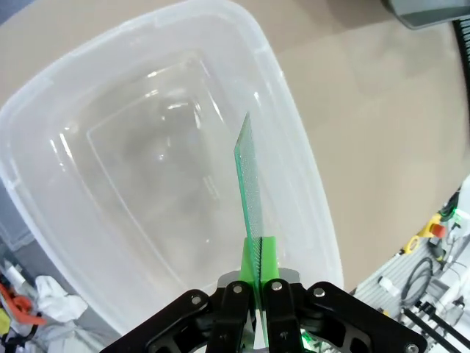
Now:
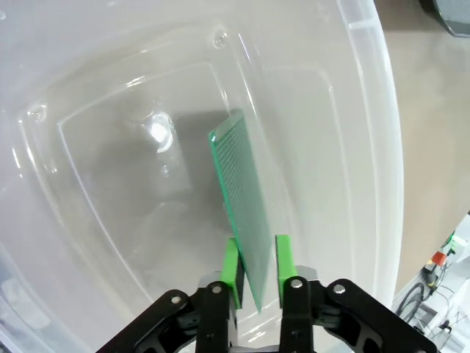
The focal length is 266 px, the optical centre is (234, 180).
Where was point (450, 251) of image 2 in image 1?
[455, 225]
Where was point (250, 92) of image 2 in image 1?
[215, 99]
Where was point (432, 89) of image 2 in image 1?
[395, 71]
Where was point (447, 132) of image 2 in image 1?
[419, 109]
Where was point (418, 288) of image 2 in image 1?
[426, 263]
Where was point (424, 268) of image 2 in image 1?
[428, 242]
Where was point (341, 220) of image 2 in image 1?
[288, 185]
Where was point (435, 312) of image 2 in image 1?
[448, 287]
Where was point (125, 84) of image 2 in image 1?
[129, 104]
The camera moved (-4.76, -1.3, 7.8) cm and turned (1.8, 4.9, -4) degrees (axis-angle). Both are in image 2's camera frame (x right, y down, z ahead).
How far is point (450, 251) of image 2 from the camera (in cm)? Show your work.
In image 1: (455, 225)
Lens distortion: too large to triangulate
Depth by eye ≈ 69.4 cm
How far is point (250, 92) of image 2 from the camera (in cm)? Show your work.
In image 1: (215, 99)
Lens distortion: small
Corrected for the turn = (215, 99) rotated by (-1.8, -4.9, 4) degrees = (198, 105)
Parallax in x = 198 − 250 = -52 px
Pixels from centre = 198 − 234 = -36 px
Depth = (focal length × move right − pixels from centre × move ahead) / parallax = (266 × (-4.76) − (-36) × 7.8) / (-52) = (-1266.16 − (-280.8)) / (-52) = -985.36 / (-52) = 18.9 cm
